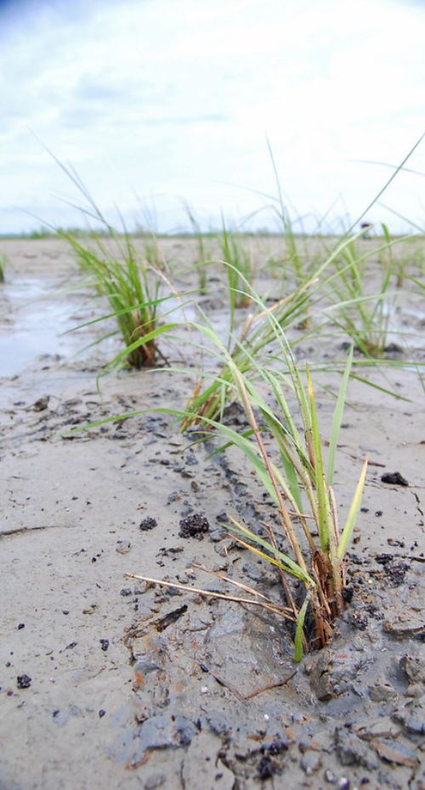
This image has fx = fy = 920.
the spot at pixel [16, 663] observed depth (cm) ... 68.5
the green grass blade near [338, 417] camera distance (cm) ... 77.9
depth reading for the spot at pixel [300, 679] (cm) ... 68.2
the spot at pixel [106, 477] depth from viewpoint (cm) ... 95.2
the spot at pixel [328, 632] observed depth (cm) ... 70.5
